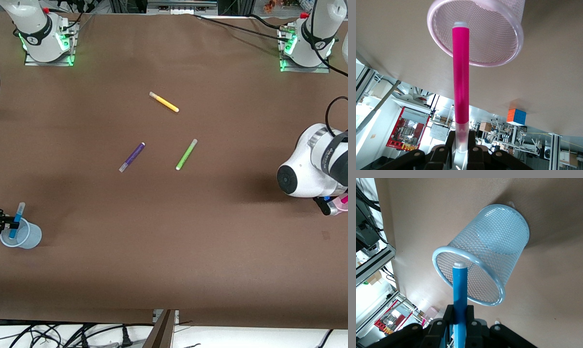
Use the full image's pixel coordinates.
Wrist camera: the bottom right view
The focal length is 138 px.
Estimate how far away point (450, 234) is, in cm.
27.0
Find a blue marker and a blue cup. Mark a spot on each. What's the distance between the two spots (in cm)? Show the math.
Blue marker: at (460, 291), depth ≈ 13.5 cm
Blue cup: at (498, 245), depth ≈ 13.3 cm
Offset in the image plane ≈ 5.8 cm
Depth offset = 13.5 − 13.3 = 0.2 cm
Distance = √(offset in the image plane² + depth offset²) = √(5.8² + 0.2²) = 5.8 cm
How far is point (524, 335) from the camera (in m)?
0.434
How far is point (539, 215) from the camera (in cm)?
15.2
